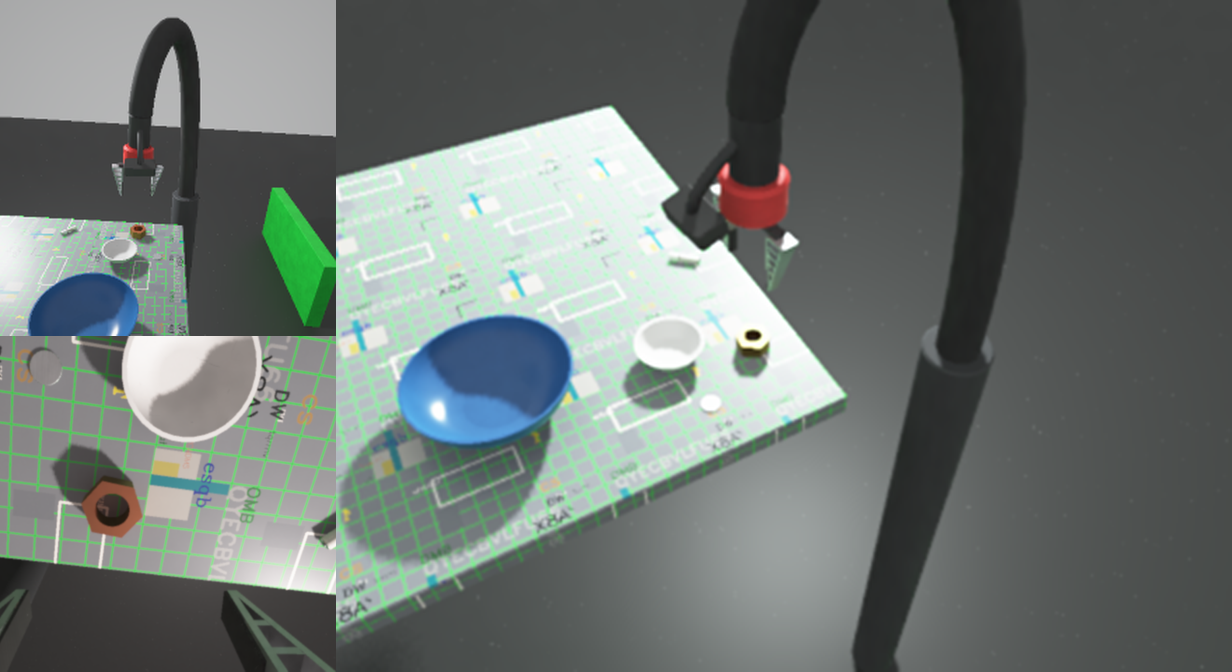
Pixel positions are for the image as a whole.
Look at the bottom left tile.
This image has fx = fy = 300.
Query: Work out how far pixel (288, 515) is from the camera's viewpoint. Report lengths in meters. Answer in JSON.
Result: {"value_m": 0.253}
Query: Estimate how far from the lens the coin near (46, 368) is. Report lengths in meters. Answer in JSON.
Result: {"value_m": 0.188}
Query: For pixel (146, 544) and the bowl near (191, 383), how much farther from the camera is the first, in meters? Answer in JSON.
Result: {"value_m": 0.034}
Query: Which sits closer to the camera, the nut near (107, 522) or pixel (307, 528), in this frame? Answer in JSON.
Result: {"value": "nut near (107, 522)"}
